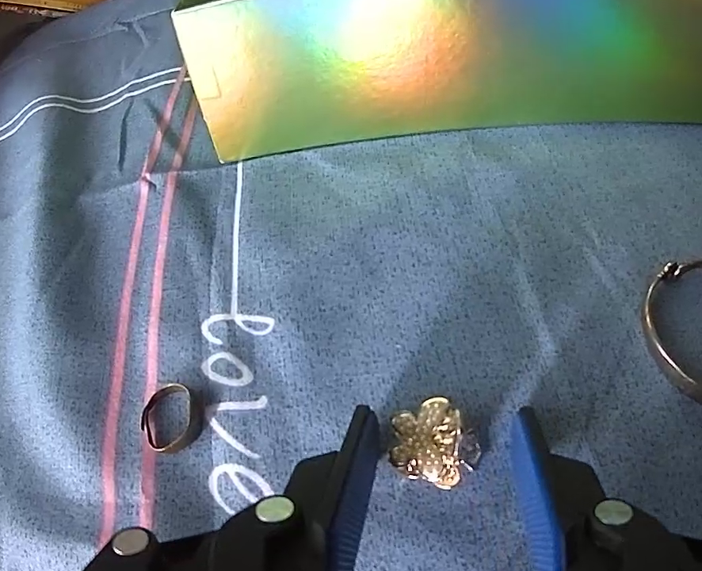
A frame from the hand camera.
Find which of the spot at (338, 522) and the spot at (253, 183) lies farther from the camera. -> spot at (253, 183)
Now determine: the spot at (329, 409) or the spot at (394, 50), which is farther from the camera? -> spot at (394, 50)
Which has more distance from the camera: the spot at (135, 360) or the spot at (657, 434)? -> spot at (135, 360)
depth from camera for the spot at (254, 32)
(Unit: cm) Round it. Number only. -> 15
